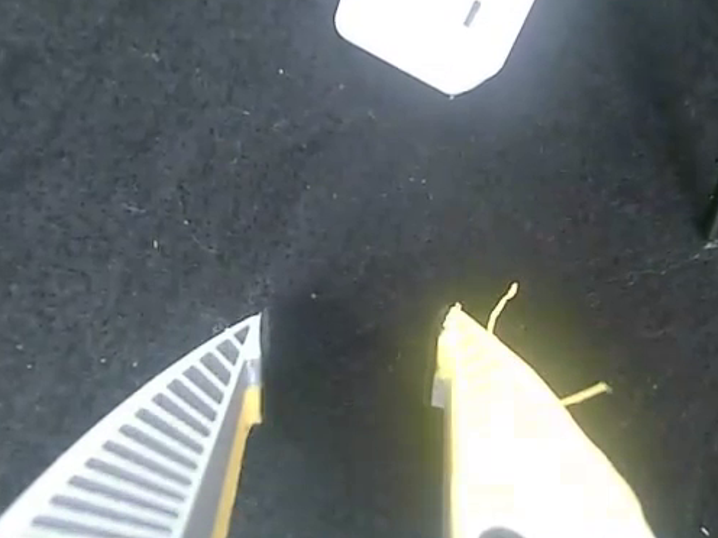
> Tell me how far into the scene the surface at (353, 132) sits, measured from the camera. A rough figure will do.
13 centimetres, roughly.
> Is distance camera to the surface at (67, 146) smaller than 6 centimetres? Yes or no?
No.
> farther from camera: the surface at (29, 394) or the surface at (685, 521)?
The more distant is the surface at (685, 521).
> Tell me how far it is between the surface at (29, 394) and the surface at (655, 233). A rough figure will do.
I get 13 centimetres.
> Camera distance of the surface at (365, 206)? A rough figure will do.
Estimated at 13 centimetres.
